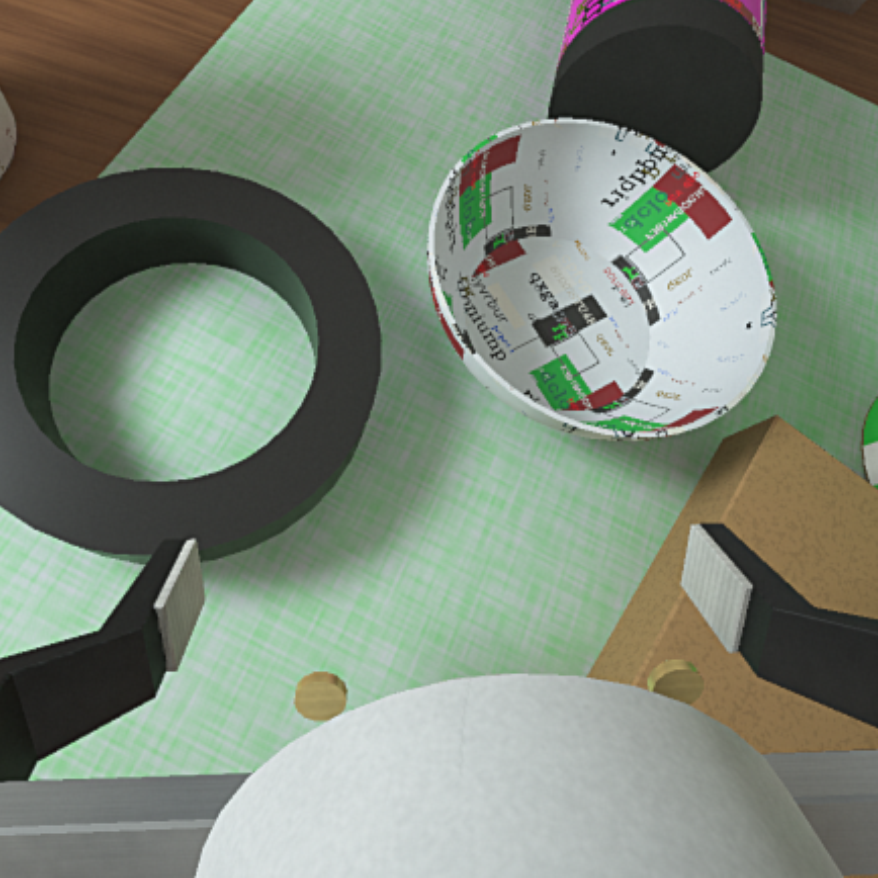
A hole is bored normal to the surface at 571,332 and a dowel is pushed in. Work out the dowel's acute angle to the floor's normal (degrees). 0°
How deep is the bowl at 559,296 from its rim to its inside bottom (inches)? 1.4 in
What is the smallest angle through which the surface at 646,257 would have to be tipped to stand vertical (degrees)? 36°
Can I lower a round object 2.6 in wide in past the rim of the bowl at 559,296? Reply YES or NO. YES
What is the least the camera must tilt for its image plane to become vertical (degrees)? 69°
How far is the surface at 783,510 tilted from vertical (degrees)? 90°
